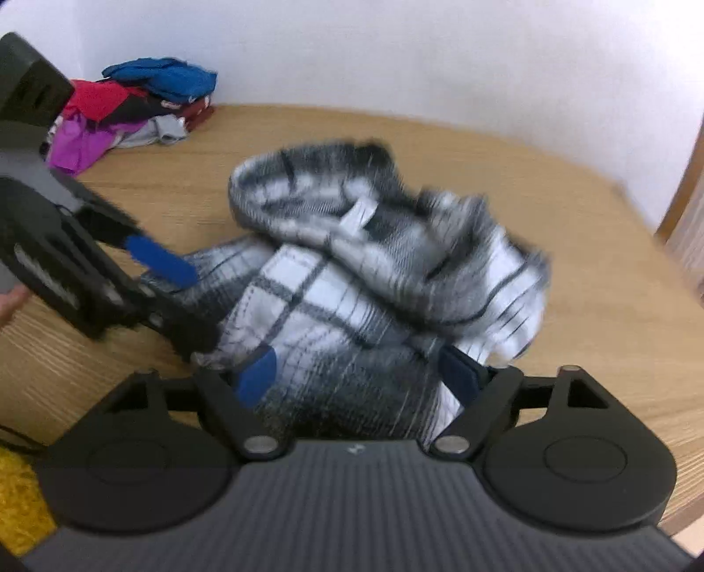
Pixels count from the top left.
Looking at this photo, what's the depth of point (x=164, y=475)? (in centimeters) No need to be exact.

4 centimeters

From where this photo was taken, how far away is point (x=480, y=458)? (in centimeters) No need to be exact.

6 centimeters

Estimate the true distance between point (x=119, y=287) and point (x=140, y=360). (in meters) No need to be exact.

0.12 meters

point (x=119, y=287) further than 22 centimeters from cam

No

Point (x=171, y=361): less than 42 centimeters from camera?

Yes

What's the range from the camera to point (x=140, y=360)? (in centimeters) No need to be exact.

21 centimeters

